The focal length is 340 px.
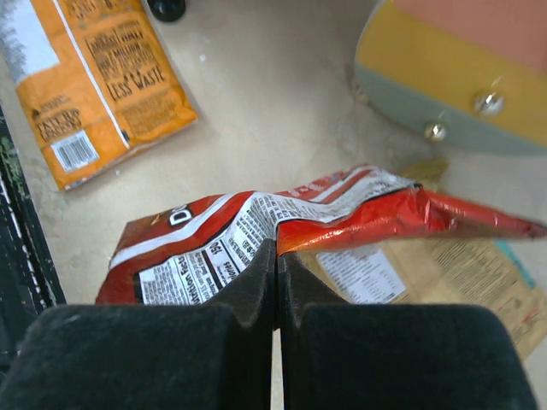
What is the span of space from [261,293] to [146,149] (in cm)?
34.0

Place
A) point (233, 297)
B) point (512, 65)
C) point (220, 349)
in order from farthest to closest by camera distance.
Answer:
point (512, 65) → point (233, 297) → point (220, 349)

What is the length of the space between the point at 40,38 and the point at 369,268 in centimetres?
42.0

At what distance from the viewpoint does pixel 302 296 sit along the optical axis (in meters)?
0.084

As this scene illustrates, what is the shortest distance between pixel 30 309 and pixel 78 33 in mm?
300

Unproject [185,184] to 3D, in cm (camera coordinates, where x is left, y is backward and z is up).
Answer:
(10.7, -38.1, 2.9)

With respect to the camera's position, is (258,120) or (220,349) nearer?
(220,349)

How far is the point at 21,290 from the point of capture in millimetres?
358

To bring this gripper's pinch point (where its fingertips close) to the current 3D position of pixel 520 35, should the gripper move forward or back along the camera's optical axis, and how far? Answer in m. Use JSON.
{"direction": "forward", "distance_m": 0.059}

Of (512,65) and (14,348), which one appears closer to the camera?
(512,65)

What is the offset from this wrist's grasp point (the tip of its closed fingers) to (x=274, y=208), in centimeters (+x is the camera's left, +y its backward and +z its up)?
(0.1, -1.0, 1.6)

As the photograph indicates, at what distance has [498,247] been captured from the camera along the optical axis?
15.03 inches

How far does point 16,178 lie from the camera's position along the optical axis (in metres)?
0.368

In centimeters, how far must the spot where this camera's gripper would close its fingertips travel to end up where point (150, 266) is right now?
7.5

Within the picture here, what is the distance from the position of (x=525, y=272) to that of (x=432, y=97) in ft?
0.786

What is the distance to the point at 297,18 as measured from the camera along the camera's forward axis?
403 millimetres

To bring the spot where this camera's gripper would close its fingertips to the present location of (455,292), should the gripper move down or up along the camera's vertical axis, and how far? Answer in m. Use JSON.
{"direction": "down", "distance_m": 0.077}

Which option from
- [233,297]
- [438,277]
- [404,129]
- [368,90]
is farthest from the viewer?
[404,129]

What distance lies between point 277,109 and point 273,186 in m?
0.091

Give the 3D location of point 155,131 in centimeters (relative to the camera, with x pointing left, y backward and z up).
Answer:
(13.4, -36.0, 8.4)

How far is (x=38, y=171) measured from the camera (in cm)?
37.0

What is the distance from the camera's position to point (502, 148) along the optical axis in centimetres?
34.2

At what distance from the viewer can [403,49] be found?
261 mm

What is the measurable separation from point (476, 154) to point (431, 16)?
243 millimetres

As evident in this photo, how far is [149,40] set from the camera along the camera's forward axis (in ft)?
1.197

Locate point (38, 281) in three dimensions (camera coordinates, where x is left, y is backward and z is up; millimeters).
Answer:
(263, -362, -79)
